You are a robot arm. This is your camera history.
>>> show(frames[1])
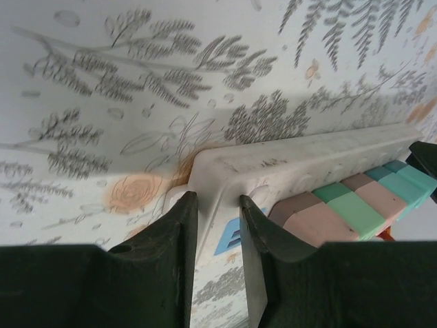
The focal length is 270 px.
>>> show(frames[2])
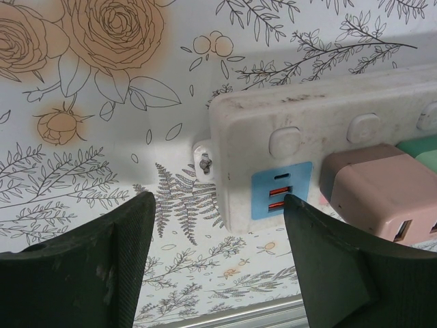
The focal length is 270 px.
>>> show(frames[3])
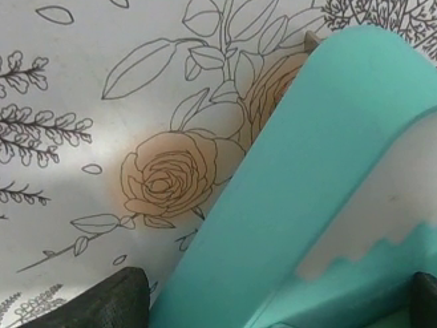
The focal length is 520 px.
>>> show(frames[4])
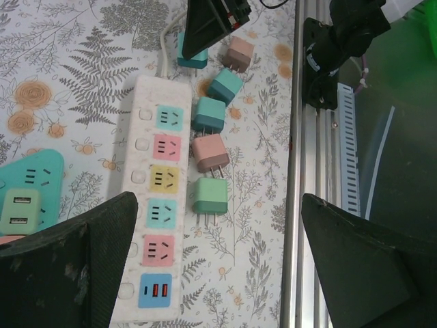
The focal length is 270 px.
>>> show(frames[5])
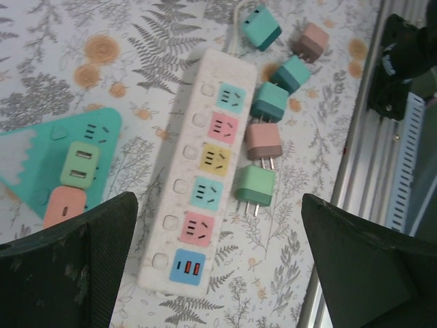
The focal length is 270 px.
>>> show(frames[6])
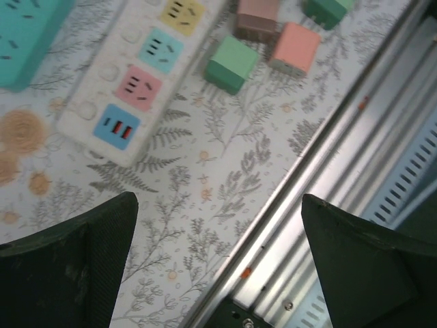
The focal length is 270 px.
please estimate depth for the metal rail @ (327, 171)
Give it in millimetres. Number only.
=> 311
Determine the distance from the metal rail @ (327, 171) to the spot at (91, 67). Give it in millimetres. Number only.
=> 273
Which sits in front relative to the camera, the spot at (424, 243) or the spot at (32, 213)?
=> spot at (424, 243)
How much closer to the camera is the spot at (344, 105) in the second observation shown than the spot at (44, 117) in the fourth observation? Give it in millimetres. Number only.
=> 212
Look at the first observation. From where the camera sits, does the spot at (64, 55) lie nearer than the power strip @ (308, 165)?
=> yes
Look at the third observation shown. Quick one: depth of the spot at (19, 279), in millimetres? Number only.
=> 138
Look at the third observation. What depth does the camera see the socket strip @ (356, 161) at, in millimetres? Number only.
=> 102
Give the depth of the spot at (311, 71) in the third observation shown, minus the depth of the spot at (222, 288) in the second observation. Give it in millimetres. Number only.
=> -128
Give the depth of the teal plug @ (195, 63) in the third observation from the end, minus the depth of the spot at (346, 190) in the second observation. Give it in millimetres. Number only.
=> 276
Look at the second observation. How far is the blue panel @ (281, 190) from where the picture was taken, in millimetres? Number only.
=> 144
